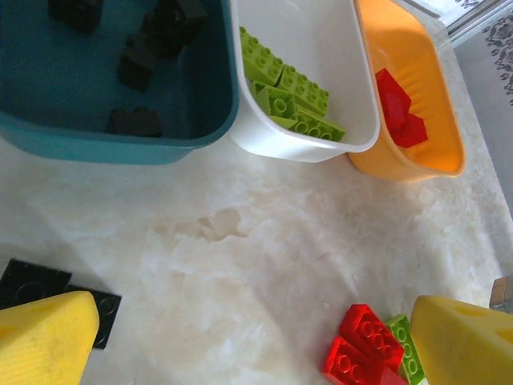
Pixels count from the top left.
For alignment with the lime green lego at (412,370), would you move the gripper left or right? right
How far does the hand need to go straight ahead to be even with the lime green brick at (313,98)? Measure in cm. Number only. 28.3
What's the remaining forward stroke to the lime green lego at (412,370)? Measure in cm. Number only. 13.4
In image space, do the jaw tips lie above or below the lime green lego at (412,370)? above
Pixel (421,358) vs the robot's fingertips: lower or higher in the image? lower
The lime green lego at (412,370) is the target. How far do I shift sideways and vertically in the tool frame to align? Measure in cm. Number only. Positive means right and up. (+15.9, -22.2)
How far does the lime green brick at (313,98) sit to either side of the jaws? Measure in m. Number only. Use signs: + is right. +0.064
